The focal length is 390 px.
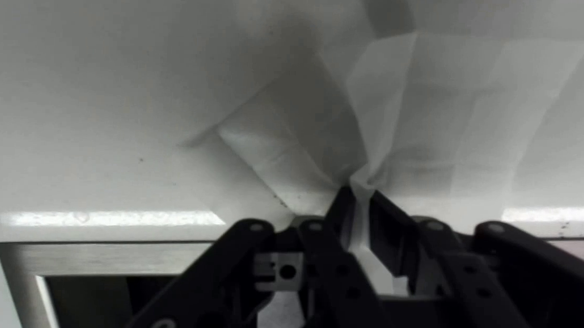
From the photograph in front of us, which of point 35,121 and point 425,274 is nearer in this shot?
point 425,274

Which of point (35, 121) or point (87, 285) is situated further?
point (87, 285)

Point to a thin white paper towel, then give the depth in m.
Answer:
[450, 120], 0.158 m

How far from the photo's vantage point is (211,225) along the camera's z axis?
0.573 feet

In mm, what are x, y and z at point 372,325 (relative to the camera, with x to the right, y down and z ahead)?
(16, 32, 76)

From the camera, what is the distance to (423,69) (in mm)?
151

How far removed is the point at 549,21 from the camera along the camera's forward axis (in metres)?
0.14

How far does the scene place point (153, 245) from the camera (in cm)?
17.7

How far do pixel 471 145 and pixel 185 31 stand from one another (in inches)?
4.83

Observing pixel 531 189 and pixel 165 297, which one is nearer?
pixel 165 297

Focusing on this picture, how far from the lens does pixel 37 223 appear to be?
0.17 m

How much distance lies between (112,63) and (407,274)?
13.4cm

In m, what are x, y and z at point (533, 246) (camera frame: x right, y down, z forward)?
(0.071, 0.025, 0.116)

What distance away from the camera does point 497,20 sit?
0.14 meters

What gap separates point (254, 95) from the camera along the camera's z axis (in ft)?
0.51

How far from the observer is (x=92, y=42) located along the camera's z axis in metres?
0.15

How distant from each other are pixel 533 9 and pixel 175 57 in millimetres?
133

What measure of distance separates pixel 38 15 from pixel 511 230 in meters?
0.18
